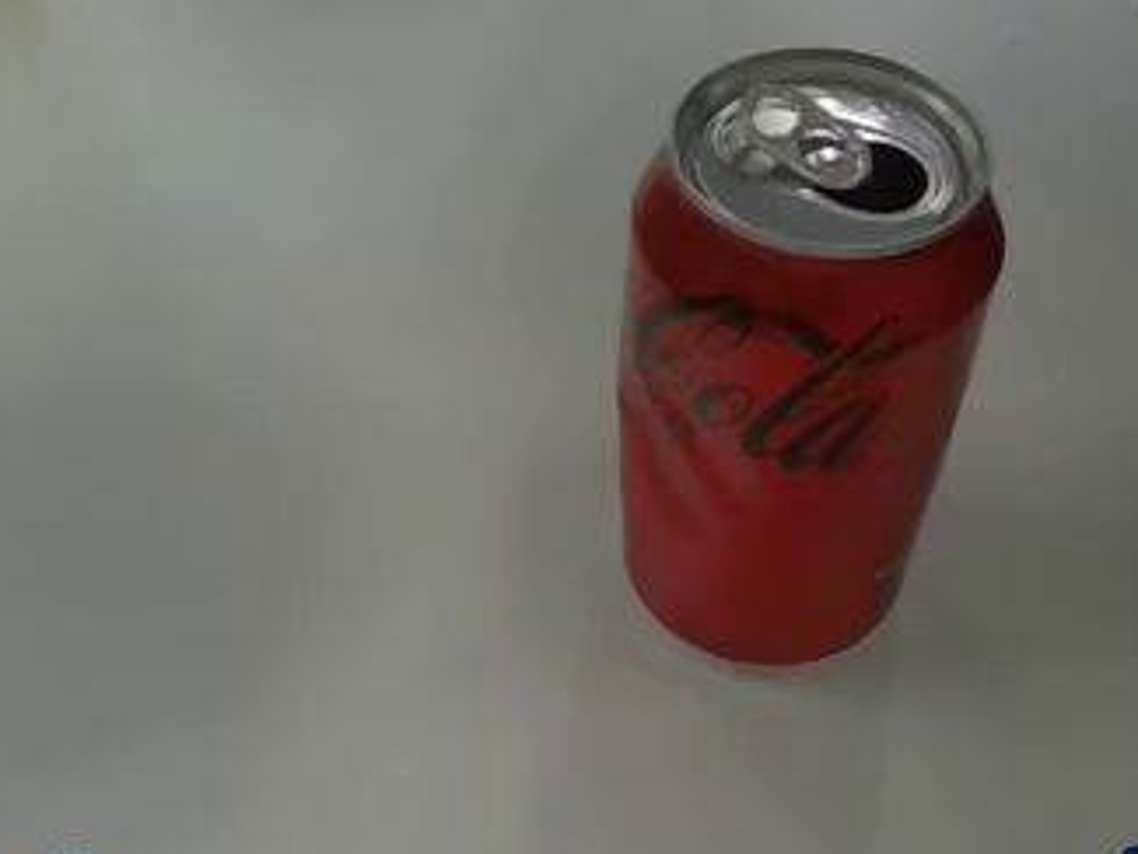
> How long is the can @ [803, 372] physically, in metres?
0.130
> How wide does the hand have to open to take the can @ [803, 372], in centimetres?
6.3
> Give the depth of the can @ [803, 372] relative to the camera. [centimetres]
23.0
